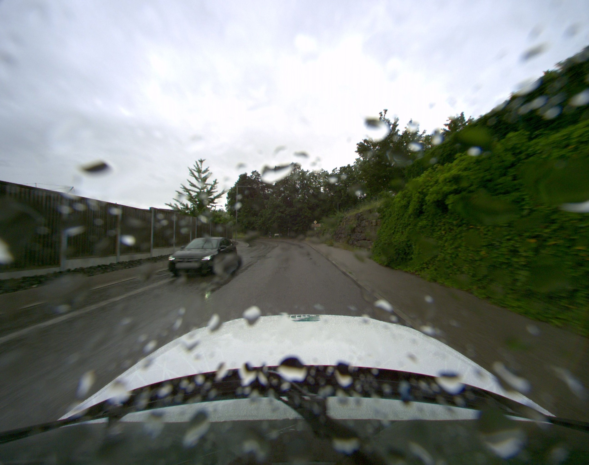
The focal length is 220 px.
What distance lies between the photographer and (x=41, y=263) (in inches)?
302

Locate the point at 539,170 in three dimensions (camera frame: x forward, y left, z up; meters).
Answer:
(4.35, -4.75, 1.18)

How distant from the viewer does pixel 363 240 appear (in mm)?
15497

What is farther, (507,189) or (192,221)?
(192,221)

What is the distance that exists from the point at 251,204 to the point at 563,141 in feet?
232

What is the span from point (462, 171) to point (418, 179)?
2.16 meters

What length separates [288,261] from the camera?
1184 cm

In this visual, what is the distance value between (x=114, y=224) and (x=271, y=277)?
28.4 ft

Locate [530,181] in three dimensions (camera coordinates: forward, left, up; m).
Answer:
(4.43, -4.66, 0.98)

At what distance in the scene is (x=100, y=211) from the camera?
9.85 metres

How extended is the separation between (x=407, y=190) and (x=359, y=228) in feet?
24.9

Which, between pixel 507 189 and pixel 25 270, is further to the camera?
pixel 25 270

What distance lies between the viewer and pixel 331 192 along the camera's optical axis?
59.7 metres

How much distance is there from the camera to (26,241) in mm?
7261

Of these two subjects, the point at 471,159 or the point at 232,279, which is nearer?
the point at 471,159

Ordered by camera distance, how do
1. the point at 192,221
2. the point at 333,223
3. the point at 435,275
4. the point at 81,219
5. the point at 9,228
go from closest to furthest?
the point at 435,275 → the point at 9,228 → the point at 81,219 → the point at 192,221 → the point at 333,223

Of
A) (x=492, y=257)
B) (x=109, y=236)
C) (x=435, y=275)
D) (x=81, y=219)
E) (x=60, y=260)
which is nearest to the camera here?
(x=492, y=257)

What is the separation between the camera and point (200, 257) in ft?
28.3

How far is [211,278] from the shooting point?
8.74 meters

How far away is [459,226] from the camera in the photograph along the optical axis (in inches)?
242

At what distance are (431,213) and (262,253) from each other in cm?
1227

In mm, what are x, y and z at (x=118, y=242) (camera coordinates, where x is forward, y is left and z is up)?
(10801, 8851, -565)

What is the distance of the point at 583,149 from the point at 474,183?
1696 mm
